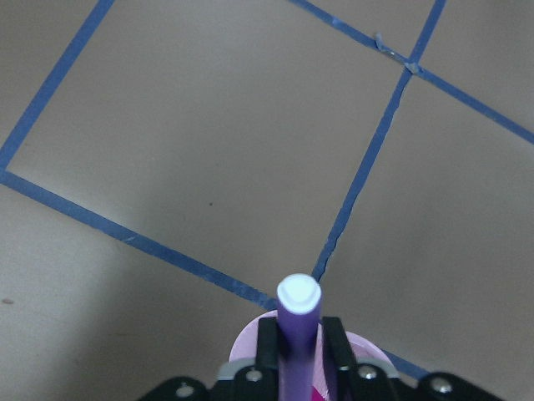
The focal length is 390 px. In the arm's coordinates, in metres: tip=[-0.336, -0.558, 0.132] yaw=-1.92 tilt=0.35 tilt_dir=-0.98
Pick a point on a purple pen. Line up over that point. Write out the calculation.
Purple pen: pixel (299, 290)
Spot straight below the gripper: (299, 340)
Error right in the image ≈ -0.008 m
Error up in the image ≈ 0.022 m
Image right, in the arm's axes = (cos(yaw), sin(yaw)) = (cos(-1.92), sin(-1.92)) = (-0.342, -0.940)
Image up, in the arm's axes = (-sin(yaw), cos(yaw)) = (0.940, -0.342)
Move = error right × image right + error up × image up = -0.008 × (-0.342, -0.940) + 0.022 × (0.940, -0.342) = (0.023, 0.000) m
Target = tip + move = (-0.336, -0.558) + (0.023, 0.000) = (-0.313, -0.558) m
Length of the move = √(0.023² + 0.000²) = 0.023 m
Already lined up (within 0.02 m)? 0.023 ≥ 0.02, so no
